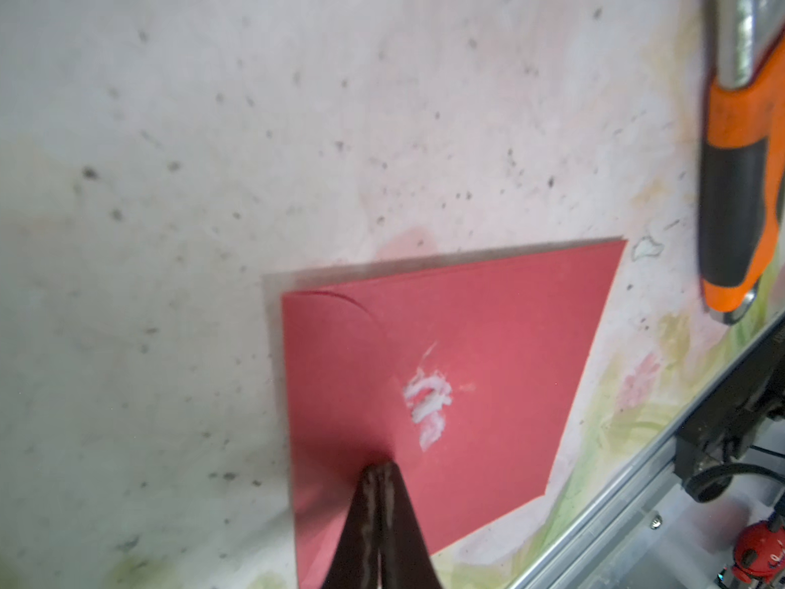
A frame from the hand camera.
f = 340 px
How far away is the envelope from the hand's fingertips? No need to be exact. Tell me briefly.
Roughly 4 centimeters.

